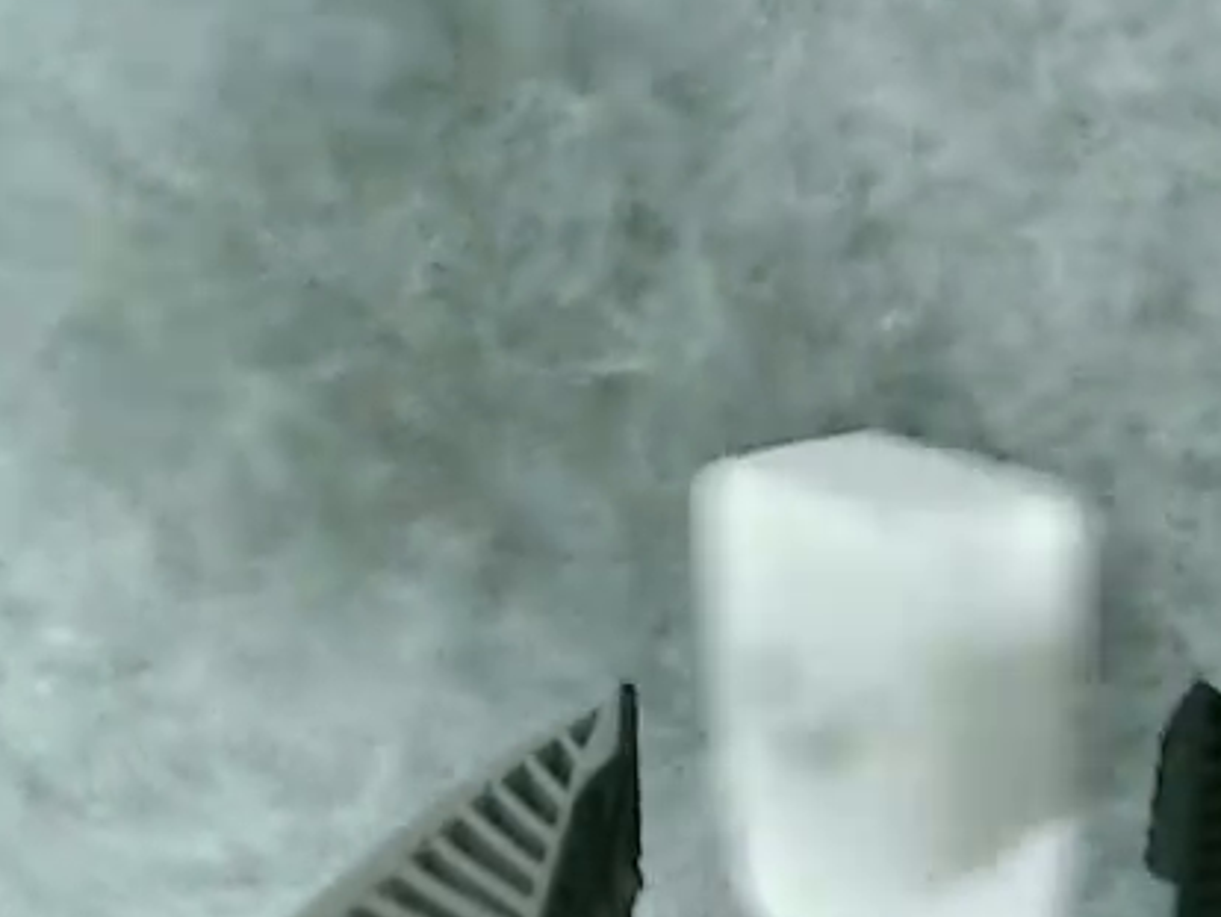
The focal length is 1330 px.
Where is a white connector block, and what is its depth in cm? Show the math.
Position in the image: (898, 591)
Edge pixels: (712, 740), (1086, 740)
Apparent size = 1086 - 712 = 374 px
Actual size ≈ 3.6 cm
Distance from the camera = focal length · actual size / apparent size = 1330 · 3.6 / 374 = 12.8 cm
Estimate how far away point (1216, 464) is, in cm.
11.6
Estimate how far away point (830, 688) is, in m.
0.126
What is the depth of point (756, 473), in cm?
11.9
